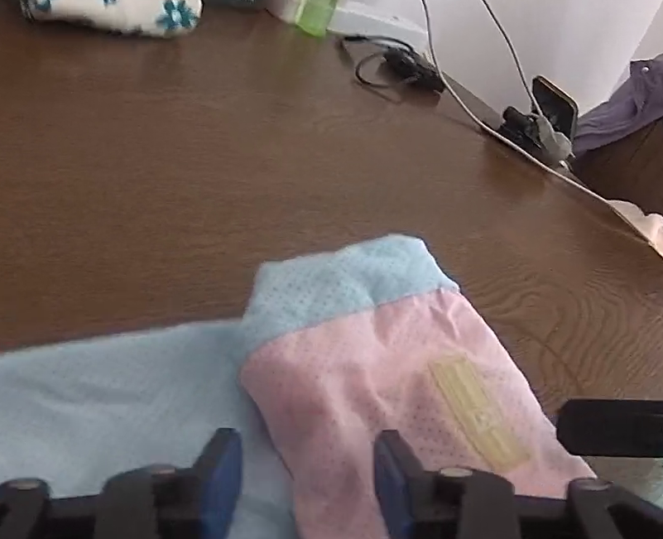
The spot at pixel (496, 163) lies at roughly 51.9 centimetres from the camera.
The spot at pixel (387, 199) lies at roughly 37.0 centimetres from the camera.
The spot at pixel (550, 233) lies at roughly 44.2 centimetres from the camera.
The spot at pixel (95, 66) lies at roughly 36.7 centimetres from the camera.
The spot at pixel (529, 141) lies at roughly 57.9 centimetres from the camera.
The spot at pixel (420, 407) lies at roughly 17.6 centimetres from the camera.
